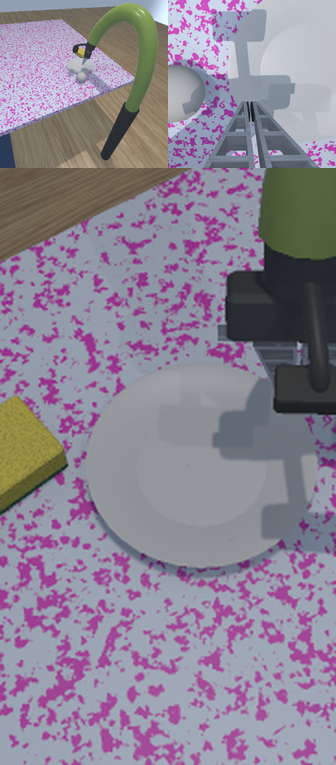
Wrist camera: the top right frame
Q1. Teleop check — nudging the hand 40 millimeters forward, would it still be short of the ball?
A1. No.

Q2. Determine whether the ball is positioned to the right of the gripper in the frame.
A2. No.

